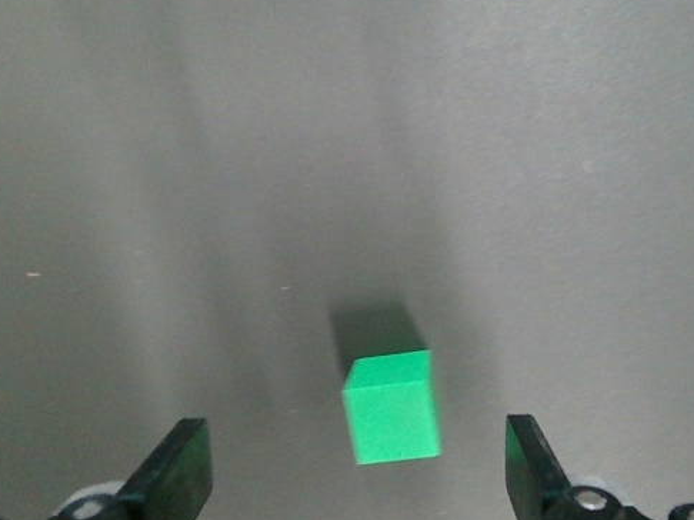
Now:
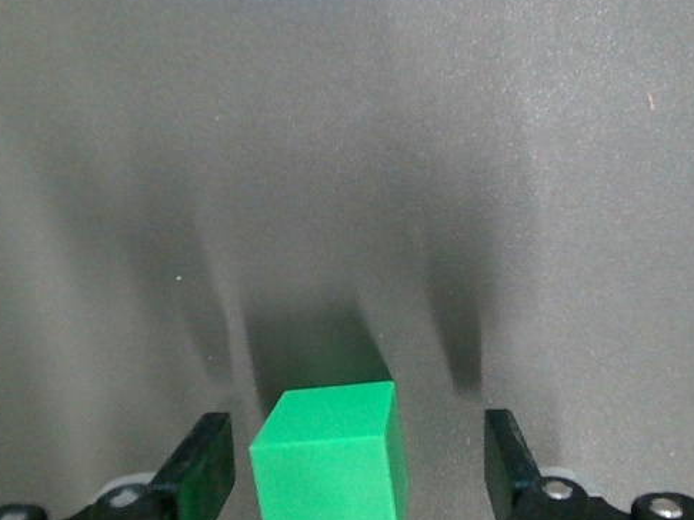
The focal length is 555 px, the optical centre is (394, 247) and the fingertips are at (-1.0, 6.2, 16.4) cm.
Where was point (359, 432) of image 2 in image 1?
[408, 380]
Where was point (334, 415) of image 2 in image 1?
[391, 371]
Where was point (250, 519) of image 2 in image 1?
[332, 443]
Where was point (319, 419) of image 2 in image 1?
[382, 373]
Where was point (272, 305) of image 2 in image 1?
[346, 302]
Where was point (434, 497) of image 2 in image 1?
[458, 424]
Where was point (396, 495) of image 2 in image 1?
[434, 418]
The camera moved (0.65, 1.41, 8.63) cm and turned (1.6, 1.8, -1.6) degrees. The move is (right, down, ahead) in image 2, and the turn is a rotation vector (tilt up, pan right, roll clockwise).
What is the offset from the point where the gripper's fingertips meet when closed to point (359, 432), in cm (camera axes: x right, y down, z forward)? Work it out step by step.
Same point in image 1: (408, 380)
Lens distortion: small
Without the rotation = (408, 380) rotated by (-1.6, -1.8, 1.6) degrees = (387, 397)
Parallax in y = 397 − 432 = -35 px
Pixels from centre = 397 − 247 = 150 px
Depth = (focal length × move down − pixels from centre × move ahead) ÷ parallax = (555 × 1.41 − 150 × 8.63) ÷ (-35) = (782.55 − 1294.5) ÷ (-35) = -511.95 ÷ (-35) = 14.6 cm
Right of the camera = (x − centre x) × depth ÷ focal length = (359 − 394) × 14.6 ÷ 555 = -0.9 cm
Down from the camera = (y − centre y) × depth ÷ focal length = (432 − 247) × 14.6 ÷ 555 = 4.9 cm
From the fingertips = (right, down, depth) − fingertips = (-0.9, 4.9, 14.6) − (-1.0, 6.2, 16.4) = (0.1, -1.3, -1.8) cm
Between the fingers? maybe
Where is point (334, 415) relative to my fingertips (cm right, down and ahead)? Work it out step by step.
Same point in image 1: (391, 371)
Lens distortion: small
Without the rotation = (391, 371) rotated by (-1.6, -1.8, 1.6) degrees = (370, 387)
Parallax in x = 370 − 334 = 36 px
Pixels from centre = 370 − 394 = -24 px
Depth = (focal length × move right − pixels from centre × move ahead) ÷ parallax = (555 × 0.65 − (-24) × 8.63) ÷ 36 = (360.75 − (-207.12)) ÷ 36 = 567.87 ÷ 36 = 15.8 cm
Right of the camera = (x − centre x) × depth ÷ focal length = (334 − 394) × 15.8 ÷ 555 = -1.7 cm
Down from the camera = (y − centre y) × depth ÷ focal length = (415 − 247) × 15.8 ÷ 555 = 4.8 cm
From the fingertips = (right, down, depth) − fingertips = (-1.7, 4.8, 15.8) − (-1.0, 6.2, 16.4) = (-0.7, -1.4, -0.6) cm
Between the fingers? maybe
